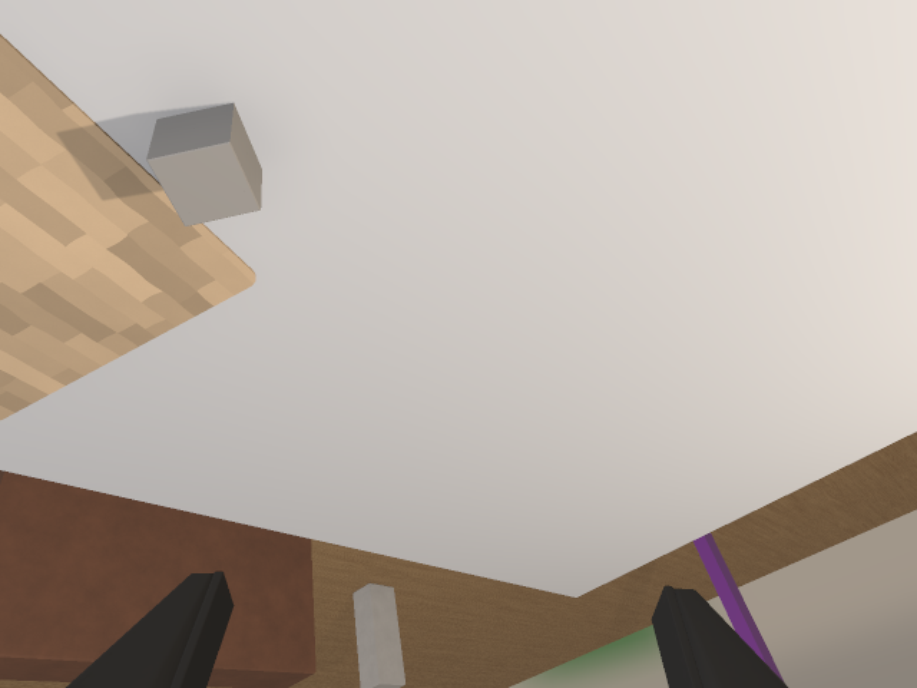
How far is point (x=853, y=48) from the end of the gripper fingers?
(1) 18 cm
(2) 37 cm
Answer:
2
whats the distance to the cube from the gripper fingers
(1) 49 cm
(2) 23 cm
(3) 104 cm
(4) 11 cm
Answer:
2
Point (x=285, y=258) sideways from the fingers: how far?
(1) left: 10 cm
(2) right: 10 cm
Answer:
1
